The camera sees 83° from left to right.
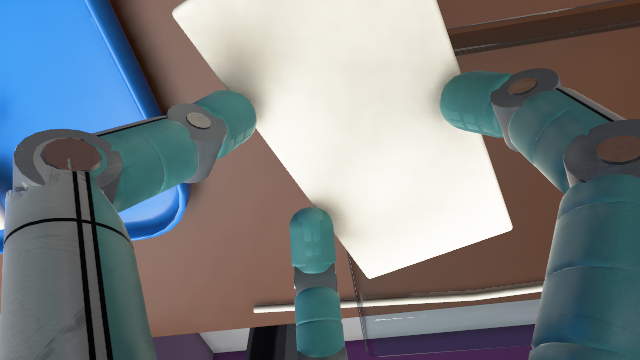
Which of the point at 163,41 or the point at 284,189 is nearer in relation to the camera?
the point at 163,41

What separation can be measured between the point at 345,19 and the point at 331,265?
0.293 feet

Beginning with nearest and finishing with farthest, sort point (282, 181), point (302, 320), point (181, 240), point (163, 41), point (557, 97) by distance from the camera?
point (557, 97) → point (302, 320) → point (163, 41) → point (282, 181) → point (181, 240)

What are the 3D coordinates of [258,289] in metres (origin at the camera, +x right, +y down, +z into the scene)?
(-0.069, 0.123, 0.410)

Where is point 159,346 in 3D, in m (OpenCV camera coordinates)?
(-0.686, 0.711, 1.555)

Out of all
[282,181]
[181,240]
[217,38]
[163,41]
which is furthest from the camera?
[181,240]

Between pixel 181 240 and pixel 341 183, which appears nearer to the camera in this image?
pixel 341 183

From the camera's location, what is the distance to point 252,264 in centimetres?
38.3

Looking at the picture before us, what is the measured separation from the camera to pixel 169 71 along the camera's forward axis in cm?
25.3

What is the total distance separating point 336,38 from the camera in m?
0.111

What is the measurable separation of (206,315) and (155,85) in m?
0.298

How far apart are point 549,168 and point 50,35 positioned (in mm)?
282

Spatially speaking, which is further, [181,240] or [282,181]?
[181,240]

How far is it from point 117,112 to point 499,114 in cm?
25.8

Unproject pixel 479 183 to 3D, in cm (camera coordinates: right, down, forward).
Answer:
(6.3, 0.1, 14.3)

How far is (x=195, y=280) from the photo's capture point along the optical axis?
400 mm

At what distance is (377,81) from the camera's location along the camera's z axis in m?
0.119

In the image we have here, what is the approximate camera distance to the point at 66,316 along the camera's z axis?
0.167 feet

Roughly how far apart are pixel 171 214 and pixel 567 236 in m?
0.314

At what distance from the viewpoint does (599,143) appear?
69 mm

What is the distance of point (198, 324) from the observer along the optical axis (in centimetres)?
45.7

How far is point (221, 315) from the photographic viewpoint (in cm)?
44.3

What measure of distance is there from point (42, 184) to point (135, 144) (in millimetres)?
21
